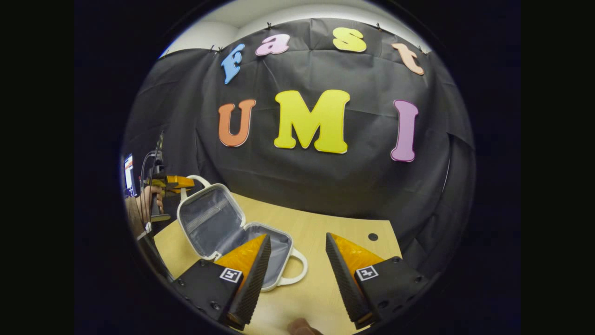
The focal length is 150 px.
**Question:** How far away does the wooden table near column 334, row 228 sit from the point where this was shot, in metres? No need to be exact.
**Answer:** Somewhere near 0.70 m.

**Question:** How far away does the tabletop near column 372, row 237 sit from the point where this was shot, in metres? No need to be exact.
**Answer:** Somewhere near 0.62 m.

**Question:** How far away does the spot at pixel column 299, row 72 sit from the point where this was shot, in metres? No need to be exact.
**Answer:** Somewhere near 0.57 m.

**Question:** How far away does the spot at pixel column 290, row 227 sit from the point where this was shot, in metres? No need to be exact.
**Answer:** Somewhere near 0.69 m.

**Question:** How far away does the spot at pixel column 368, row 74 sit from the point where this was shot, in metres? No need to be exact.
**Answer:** Somewhere near 0.49 m.

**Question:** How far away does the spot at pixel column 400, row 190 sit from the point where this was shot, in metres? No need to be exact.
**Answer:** Somewhere near 0.66 m.

